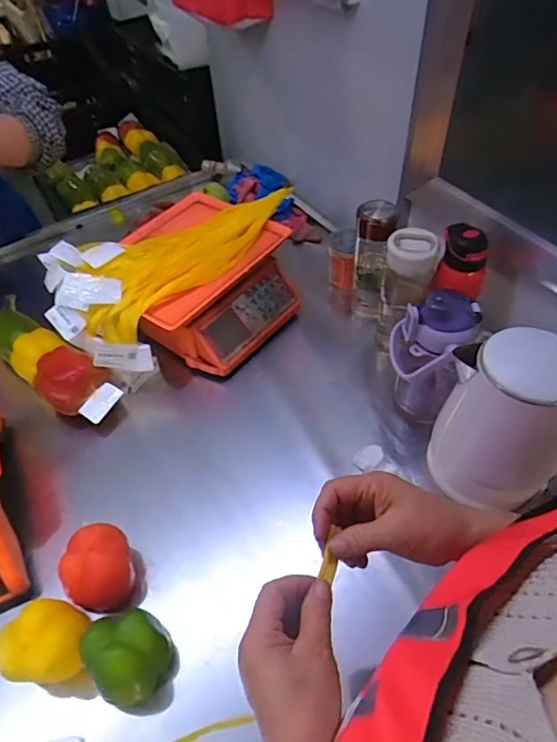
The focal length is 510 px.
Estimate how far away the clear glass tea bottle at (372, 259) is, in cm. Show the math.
Edge pixels: (378, 200), (369, 320)
True size ≈ 19.8 cm
Size in pixels = sqrt((378 - 369)^2 + (320 - 200)^2) = 120 px
Distance from the camera = focal length * true size / size in pixels = 510 * 19.8 / 120 = 84.2 cm
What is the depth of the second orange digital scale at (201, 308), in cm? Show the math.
Edge pixels: (211, 195), (211, 375)
True size ≈ 31.1 cm
Size in pixels = 375 - 195 = 180 px
Distance from the camera = focal length * true size / size in pixels = 510 * 31.1 / 180 = 88.1 cm
